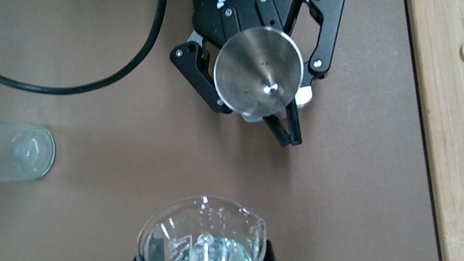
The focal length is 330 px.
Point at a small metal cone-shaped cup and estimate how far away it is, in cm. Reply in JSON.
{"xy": [258, 67], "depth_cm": 18.9}
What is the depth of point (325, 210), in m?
0.313
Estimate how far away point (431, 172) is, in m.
0.285
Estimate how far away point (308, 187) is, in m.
0.319
